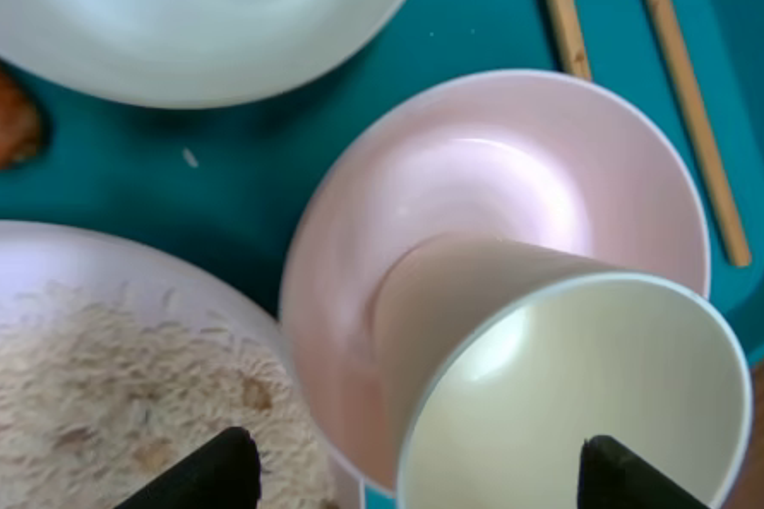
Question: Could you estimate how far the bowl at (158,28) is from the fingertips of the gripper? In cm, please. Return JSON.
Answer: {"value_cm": 12.4}

